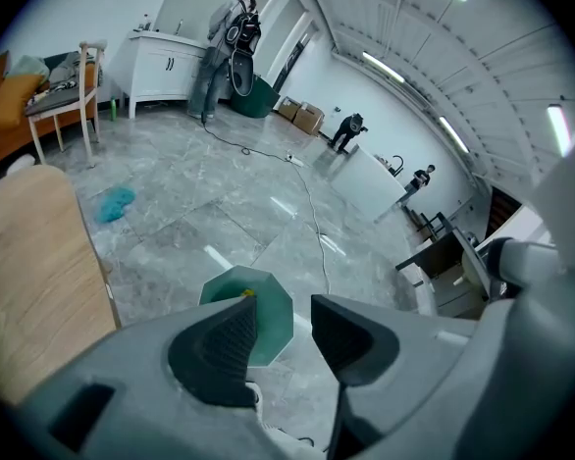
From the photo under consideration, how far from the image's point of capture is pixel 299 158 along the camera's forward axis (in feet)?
5.981

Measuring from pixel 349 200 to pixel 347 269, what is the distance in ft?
3.564

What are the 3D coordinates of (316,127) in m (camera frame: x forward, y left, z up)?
(3.403, -0.785, 2.707)

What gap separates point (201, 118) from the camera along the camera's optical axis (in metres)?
1.209

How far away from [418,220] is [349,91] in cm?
458.6

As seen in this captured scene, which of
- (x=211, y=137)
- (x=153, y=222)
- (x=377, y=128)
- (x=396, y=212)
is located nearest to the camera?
(x=153, y=222)

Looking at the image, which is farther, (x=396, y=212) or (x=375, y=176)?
(x=396, y=212)

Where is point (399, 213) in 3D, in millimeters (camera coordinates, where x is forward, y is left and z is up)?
(3389, -2986, 411)

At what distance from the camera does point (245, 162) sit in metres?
1.146

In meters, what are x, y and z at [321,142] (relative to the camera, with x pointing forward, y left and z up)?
(3.466, -0.898, 2.281)

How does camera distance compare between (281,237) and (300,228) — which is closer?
(281,237)

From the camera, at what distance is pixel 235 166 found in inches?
41.26

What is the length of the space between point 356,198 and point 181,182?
179.7 centimetres

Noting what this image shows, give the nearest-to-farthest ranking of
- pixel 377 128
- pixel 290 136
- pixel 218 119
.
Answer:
1. pixel 218 119
2. pixel 290 136
3. pixel 377 128

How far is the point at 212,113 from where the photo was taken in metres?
1.315

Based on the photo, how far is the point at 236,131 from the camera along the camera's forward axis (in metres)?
1.445

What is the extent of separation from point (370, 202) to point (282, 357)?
1.804 m

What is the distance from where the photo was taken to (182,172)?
75.8cm

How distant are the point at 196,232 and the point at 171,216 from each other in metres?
0.153

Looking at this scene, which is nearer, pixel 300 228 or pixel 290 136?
pixel 300 228

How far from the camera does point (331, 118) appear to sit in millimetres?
3949

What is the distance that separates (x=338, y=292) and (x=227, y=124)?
2052 mm

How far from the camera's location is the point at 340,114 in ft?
12.378
